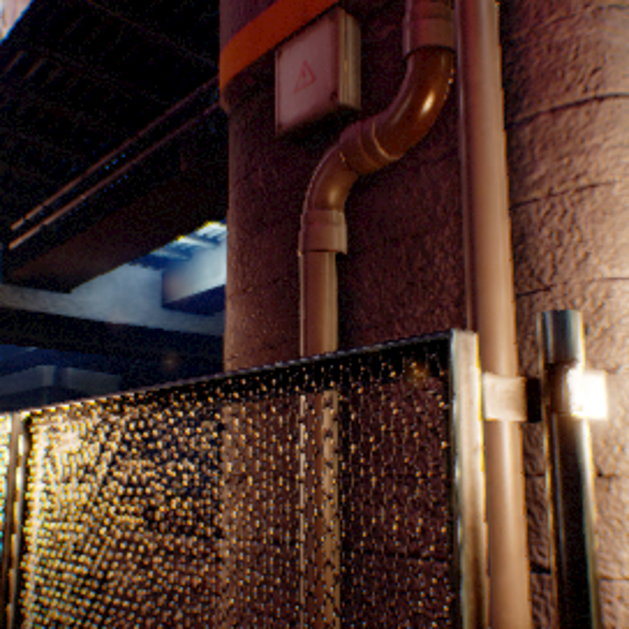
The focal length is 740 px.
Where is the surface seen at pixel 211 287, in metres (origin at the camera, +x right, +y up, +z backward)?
(-3.28, 0.83, -23.55)

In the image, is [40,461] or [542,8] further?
[542,8]

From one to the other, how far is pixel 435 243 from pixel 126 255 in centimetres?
1734

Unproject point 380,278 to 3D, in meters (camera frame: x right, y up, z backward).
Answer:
(0.35, 0.19, -3.96)

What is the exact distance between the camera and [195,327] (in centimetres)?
2662

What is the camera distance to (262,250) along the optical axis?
15.9 ft

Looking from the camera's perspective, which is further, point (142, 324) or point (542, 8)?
point (142, 324)

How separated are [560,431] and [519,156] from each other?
2285 mm

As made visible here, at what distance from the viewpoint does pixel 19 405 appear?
49055 mm

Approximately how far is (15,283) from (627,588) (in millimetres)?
22686

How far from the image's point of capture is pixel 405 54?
11.7 ft

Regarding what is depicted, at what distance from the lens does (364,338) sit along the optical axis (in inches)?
157

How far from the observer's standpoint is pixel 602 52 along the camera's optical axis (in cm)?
322

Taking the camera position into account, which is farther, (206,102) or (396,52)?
(206,102)

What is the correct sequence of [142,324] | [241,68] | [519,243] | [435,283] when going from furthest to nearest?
1. [142,324]
2. [241,68]
3. [435,283]
4. [519,243]

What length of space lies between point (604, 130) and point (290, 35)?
2389 millimetres

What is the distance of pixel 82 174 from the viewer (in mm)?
18495

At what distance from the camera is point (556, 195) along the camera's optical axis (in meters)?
3.22

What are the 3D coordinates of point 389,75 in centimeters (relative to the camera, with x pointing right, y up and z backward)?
(41, 132, -412)

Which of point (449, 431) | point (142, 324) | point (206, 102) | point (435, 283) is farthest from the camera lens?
point (142, 324)

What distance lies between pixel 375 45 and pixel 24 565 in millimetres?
3225

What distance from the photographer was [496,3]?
11.8 feet

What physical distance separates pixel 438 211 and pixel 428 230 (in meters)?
0.10
